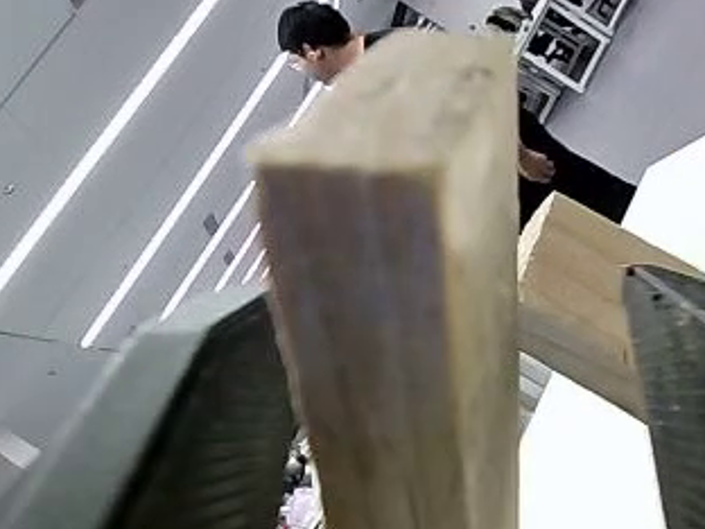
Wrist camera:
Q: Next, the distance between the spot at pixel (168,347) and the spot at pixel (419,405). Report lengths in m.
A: About 0.03 m, straight-line.
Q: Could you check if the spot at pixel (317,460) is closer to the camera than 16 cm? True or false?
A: True.
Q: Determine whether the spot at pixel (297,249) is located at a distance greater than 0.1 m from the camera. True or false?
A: False.
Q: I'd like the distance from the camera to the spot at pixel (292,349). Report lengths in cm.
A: 7 cm, roughly.
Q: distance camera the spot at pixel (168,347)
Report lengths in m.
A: The spot at pixel (168,347) sits about 0.08 m away.
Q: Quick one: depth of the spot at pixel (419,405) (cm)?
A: Somewhere near 6 cm.
